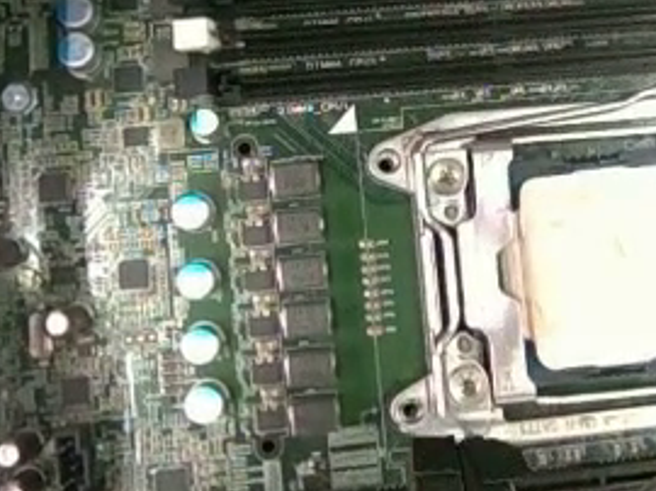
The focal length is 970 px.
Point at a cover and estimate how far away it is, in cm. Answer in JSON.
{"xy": [445, 297], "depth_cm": 21.5}
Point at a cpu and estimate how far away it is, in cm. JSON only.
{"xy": [615, 273], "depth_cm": 21.6}
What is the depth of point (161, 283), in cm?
21.5
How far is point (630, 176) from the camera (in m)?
0.22
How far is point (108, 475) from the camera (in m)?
0.21
